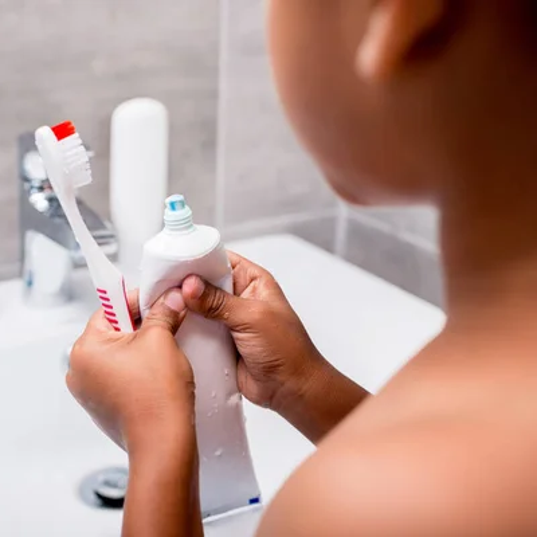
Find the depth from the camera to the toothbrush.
861mm

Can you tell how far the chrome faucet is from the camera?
1044mm

